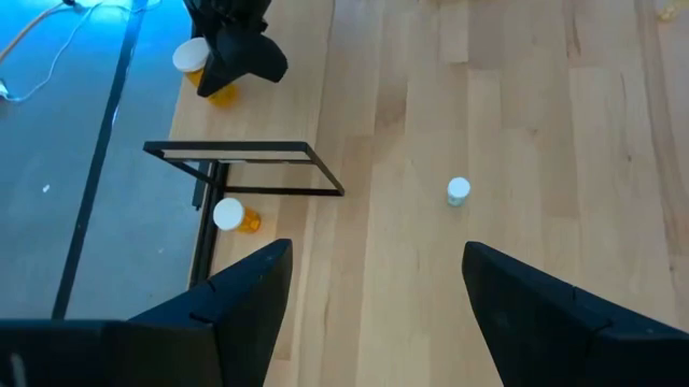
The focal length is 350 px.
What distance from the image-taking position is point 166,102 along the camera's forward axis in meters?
1.710

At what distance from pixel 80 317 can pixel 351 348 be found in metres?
1.564

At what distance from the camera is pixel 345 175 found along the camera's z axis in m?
0.538

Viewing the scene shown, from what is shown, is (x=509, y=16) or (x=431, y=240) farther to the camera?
(x=509, y=16)

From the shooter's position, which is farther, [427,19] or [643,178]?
[427,19]

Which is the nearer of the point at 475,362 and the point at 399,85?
the point at 475,362

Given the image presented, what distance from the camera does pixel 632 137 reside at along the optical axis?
1.535ft

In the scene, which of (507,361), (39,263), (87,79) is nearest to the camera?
(507,361)

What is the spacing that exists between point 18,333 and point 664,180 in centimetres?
60.6

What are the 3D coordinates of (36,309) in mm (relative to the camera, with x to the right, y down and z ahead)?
(-1385, 499, 1535)

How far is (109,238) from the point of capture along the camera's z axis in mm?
1557

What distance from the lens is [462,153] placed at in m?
0.510

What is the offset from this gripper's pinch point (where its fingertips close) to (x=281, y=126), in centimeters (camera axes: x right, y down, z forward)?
(-8.8, -10.3, 30.3)

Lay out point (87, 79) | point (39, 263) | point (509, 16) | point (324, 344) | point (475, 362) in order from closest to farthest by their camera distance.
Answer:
point (475, 362), point (324, 344), point (509, 16), point (39, 263), point (87, 79)

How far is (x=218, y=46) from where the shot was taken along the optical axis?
0.330 m

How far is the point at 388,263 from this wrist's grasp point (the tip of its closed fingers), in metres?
0.389

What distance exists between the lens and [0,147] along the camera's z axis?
1850 millimetres

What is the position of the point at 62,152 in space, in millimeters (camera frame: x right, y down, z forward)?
(-1449, -230, 1756)

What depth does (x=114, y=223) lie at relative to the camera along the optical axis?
1.573 metres

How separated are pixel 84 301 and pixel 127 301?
0.220 m

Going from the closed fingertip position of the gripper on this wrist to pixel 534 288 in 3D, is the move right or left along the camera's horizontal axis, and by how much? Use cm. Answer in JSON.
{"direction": "right", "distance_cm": 2.9}

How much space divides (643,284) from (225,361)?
52.8 cm

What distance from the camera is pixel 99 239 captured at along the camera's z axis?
156.6cm

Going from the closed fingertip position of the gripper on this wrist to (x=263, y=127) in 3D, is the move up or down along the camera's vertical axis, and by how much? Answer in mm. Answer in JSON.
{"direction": "up", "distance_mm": 103}

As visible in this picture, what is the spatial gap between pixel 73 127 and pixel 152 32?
25.54 inches

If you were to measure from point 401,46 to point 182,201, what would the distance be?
4.202ft

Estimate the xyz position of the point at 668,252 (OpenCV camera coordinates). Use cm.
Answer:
(39.4, 6.7, 42.3)
